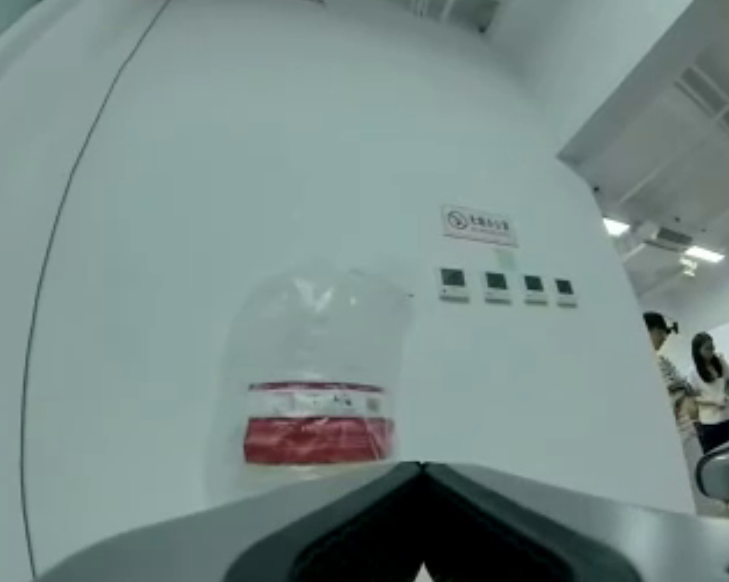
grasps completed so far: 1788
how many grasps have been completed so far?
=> 1788 grasps have been completed so far.
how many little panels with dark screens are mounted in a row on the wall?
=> four panels
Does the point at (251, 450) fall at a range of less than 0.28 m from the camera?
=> no
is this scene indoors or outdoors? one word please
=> indoors
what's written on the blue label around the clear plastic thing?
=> the label on the clear plastic thing is actually red and white, not blue.
